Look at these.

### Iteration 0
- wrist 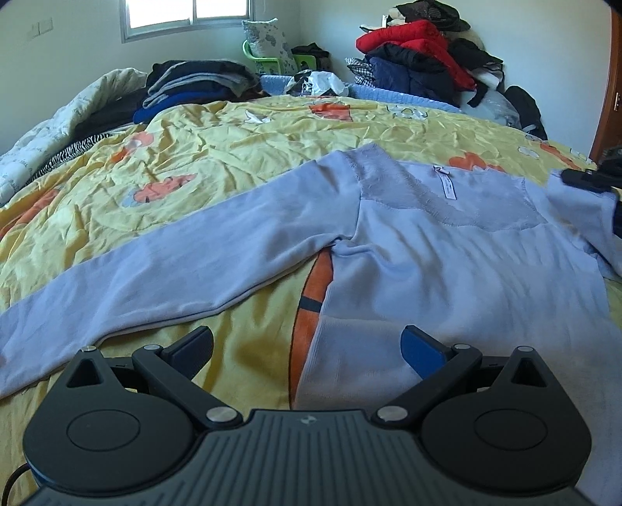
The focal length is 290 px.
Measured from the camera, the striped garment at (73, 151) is 56 cm away.
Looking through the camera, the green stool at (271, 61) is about 168 cm away.
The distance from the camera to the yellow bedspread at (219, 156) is 37 cm.

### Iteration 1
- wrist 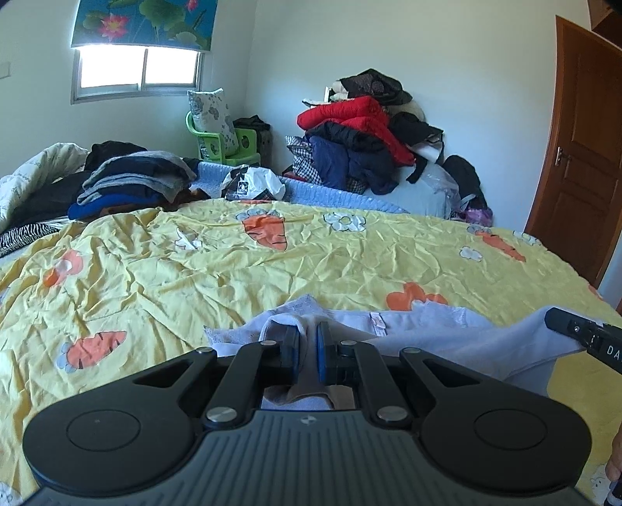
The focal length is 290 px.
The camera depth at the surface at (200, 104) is 176 cm.
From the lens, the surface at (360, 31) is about 175 cm away.
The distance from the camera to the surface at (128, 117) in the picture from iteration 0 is 64 cm.

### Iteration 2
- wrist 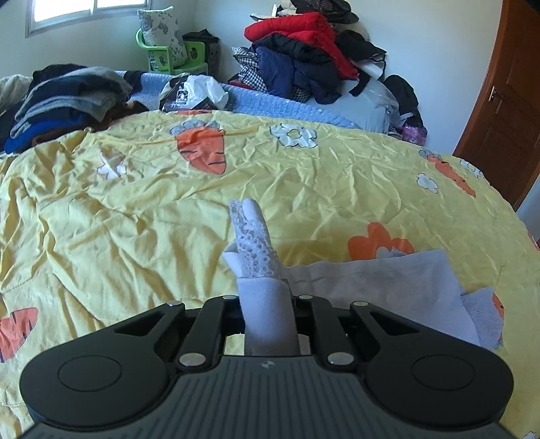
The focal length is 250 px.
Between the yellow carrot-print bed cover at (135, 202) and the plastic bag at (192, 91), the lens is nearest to the yellow carrot-print bed cover.
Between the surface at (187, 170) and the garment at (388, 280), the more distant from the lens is the surface at (187, 170).
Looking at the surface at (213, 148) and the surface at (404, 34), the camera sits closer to the surface at (213, 148).
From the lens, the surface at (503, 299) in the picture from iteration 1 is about 42 cm away.
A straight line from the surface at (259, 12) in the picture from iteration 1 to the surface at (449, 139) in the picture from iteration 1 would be 217 cm long.
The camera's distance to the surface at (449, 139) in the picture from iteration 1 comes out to 178 cm.
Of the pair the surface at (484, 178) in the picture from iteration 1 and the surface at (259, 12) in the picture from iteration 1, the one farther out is the surface at (259, 12) in the picture from iteration 1.
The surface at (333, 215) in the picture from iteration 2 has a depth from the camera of 31 cm.
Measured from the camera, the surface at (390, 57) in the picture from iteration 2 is 141 cm away.
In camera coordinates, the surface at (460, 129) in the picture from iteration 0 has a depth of 52 cm.
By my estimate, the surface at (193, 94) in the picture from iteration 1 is 171 cm from the camera.
